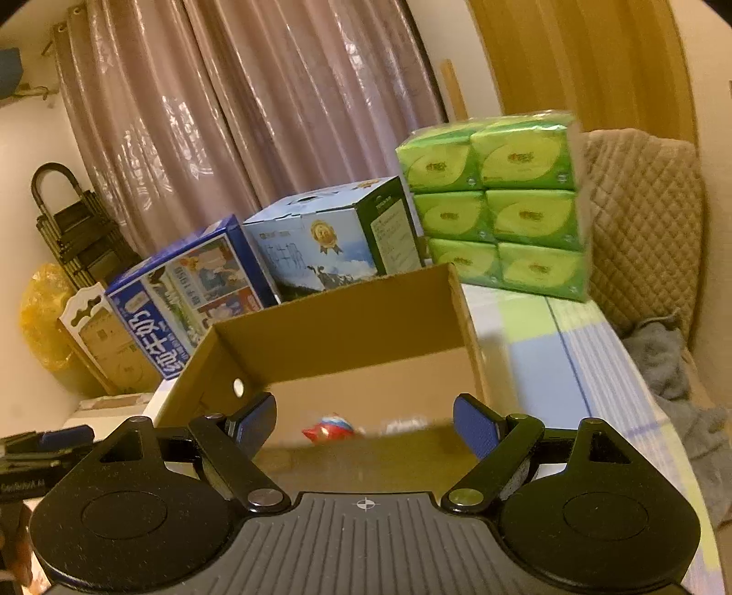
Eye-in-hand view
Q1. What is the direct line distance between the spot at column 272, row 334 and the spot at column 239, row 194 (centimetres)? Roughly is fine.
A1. That's roughly 127 cm.

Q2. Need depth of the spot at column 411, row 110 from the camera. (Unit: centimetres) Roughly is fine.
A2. Around 121 cm.

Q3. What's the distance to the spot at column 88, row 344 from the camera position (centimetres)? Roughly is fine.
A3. Looks like 110 cm.

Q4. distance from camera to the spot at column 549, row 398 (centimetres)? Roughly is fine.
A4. 33 cm or so.

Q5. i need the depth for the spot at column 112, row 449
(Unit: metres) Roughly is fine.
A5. That's 0.06 m.

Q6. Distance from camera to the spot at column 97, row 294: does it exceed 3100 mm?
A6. No

